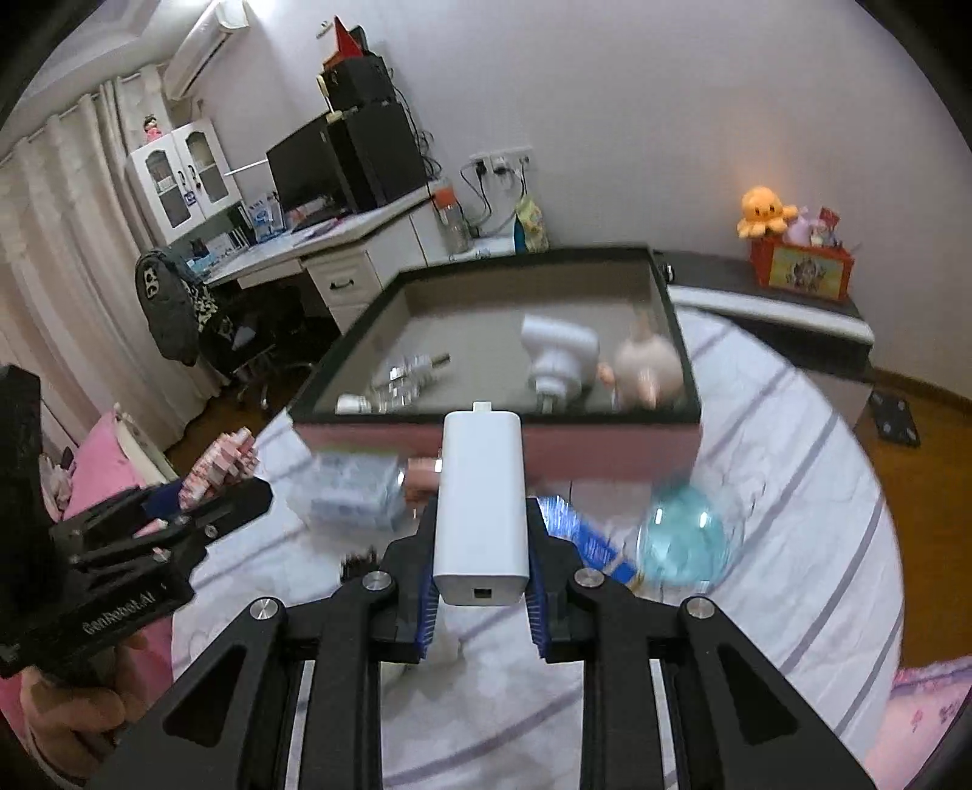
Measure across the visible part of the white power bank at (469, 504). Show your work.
Physical size ≈ 2.3 cm
Opposite edges: (437, 504), (525, 504)
Apparent size = 525 − 437 = 88 px
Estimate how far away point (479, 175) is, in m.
1.18
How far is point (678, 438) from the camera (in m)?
0.18
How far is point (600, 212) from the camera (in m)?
1.11
